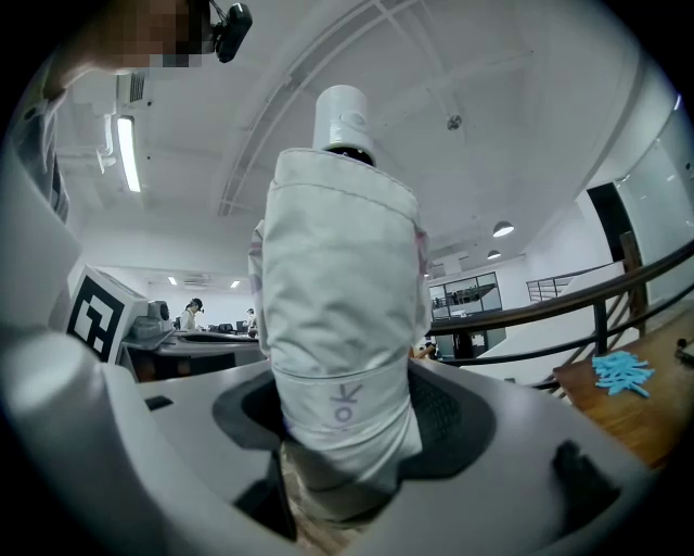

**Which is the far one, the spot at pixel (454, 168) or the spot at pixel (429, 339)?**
The spot at pixel (429, 339).

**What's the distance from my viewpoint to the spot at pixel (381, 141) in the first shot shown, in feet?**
7.3ft.

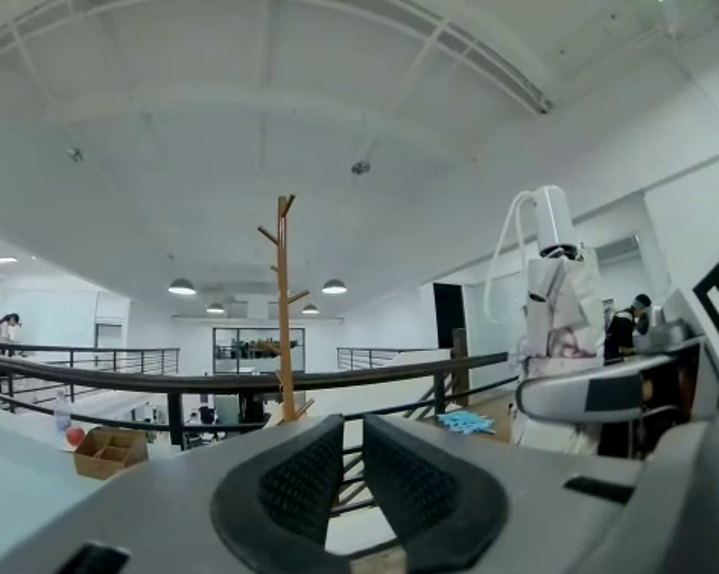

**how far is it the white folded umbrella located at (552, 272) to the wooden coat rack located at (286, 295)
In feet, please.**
2.5ft.

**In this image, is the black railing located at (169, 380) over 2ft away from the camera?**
Yep.

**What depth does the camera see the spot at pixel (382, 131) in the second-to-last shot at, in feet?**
6.7ft.

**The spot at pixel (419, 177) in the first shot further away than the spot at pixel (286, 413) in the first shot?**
Yep.

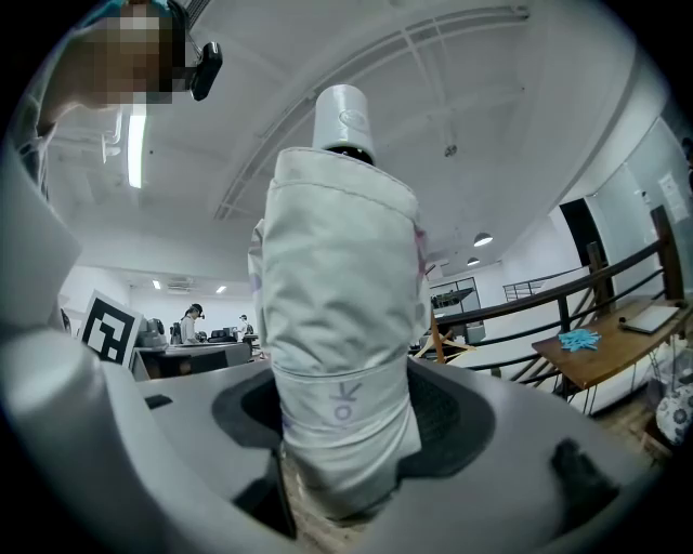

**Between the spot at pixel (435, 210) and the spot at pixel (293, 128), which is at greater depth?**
The spot at pixel (435, 210).

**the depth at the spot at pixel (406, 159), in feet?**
8.5ft.

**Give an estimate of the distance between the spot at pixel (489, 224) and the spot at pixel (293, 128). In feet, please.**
21.3ft.

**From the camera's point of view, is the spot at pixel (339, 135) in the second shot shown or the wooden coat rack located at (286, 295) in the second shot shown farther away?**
The spot at pixel (339, 135) in the second shot shown.

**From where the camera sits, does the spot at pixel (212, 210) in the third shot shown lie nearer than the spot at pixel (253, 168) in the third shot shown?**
Nope.

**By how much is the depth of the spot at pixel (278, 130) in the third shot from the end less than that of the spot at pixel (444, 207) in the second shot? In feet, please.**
6.5ft.

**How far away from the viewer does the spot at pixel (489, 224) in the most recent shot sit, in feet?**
15.1ft.

